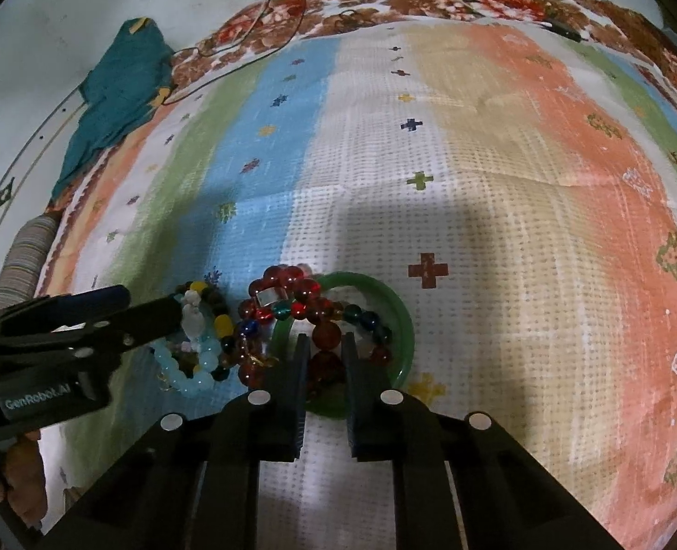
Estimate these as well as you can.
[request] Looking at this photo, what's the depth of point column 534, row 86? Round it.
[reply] The camera is 18 centimetres from point column 534, row 86.
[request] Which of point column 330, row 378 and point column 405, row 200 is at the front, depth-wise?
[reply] Point column 330, row 378 is nearer the lens.
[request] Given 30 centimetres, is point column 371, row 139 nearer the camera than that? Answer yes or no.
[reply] Yes.
